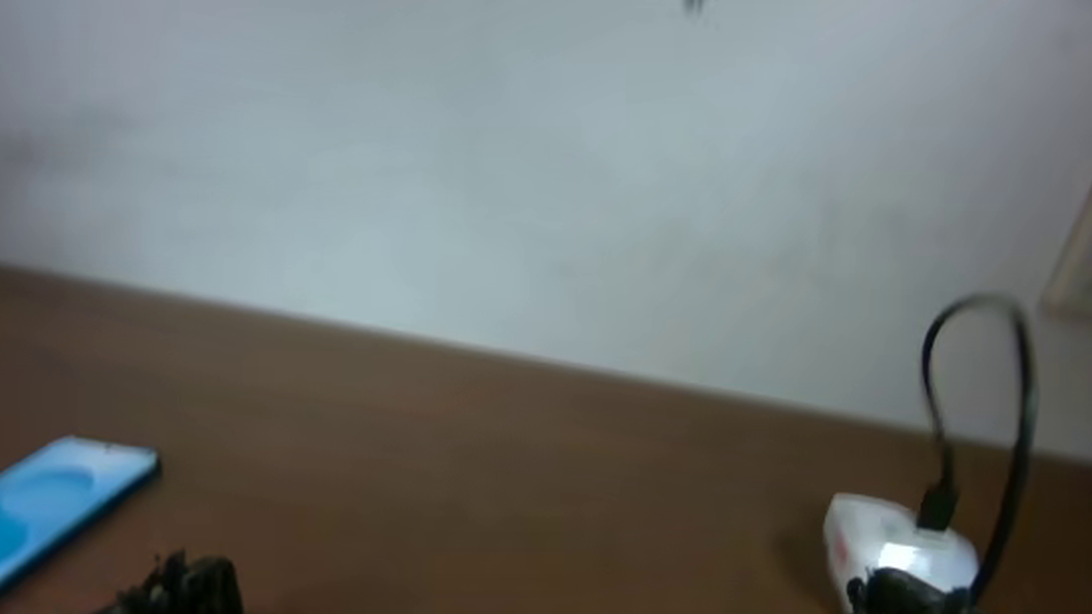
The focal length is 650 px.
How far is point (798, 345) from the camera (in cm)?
60.5
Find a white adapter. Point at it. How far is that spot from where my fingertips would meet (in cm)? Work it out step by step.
Where the fingertips would meet: pixel (554, 594), depth ~ 9.5 cm
White adapter: pixel (873, 537), depth ~ 35.3 cm
Ahead = object depth - fingertip depth = 35.3 - 9.5 = 25.8 cm
Right of the fingertips ~ 17.5 cm
Down from the fingertips ~ 6.4 cm
Total distance = sqrt(ahead**2 + right**2 + down**2) = sqrt(25.8**2 + 17.5**2 + 6.4**2) = 31.8 cm
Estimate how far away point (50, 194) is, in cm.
67.7
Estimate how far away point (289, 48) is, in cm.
57.9
